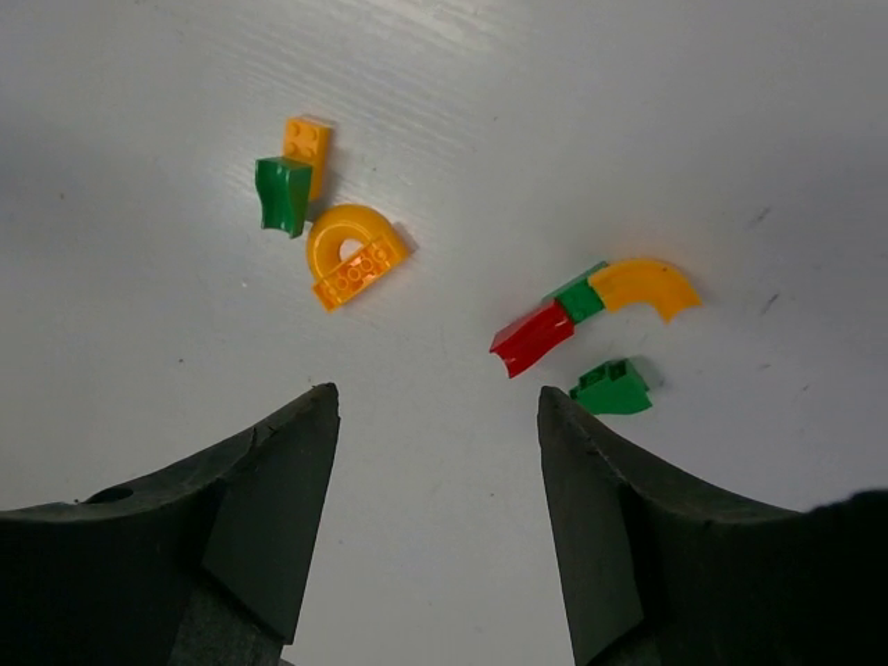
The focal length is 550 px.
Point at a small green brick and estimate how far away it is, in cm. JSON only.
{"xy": [282, 179], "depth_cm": 22.2}
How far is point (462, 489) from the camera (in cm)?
29.4
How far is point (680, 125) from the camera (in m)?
0.203
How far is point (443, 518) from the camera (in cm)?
30.5
